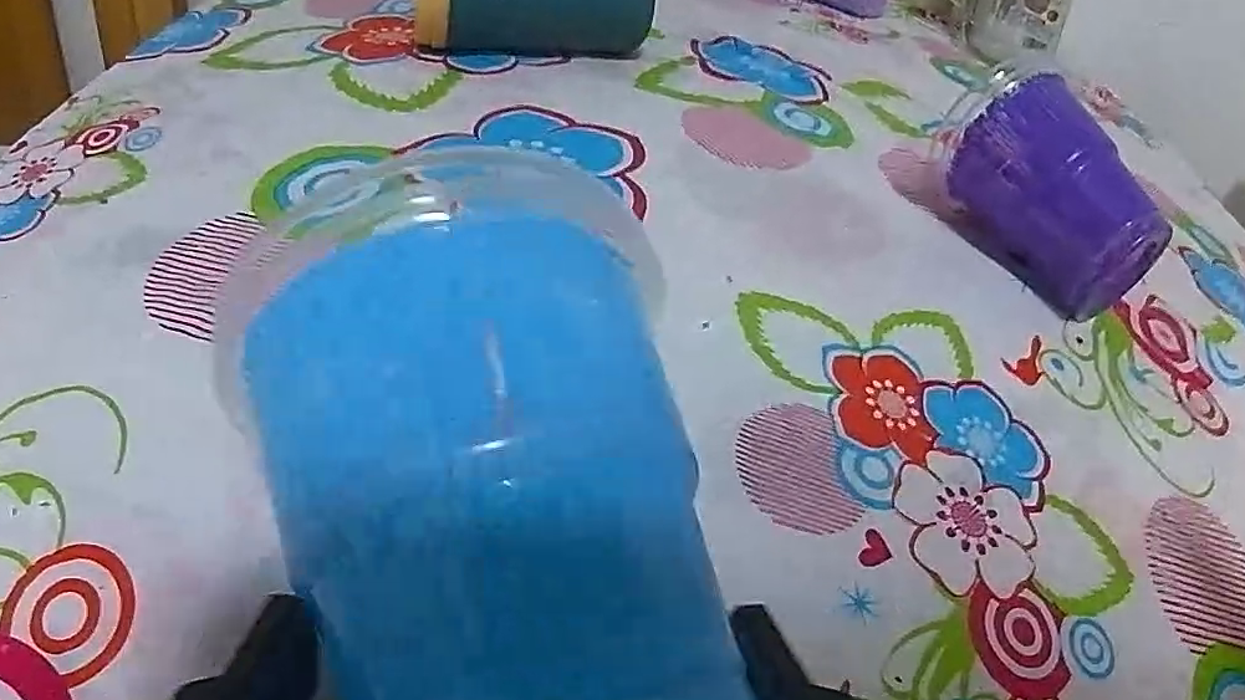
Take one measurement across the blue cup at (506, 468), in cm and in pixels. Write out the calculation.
Actual span ≈ 5.7 cm
Edge pixels: (279, 534), (680, 419)
Span in the image = √((680 − 279)² + (534 − 419)²) = 417 px
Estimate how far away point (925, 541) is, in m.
0.152
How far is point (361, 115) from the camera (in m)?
0.274
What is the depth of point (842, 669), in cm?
13.1
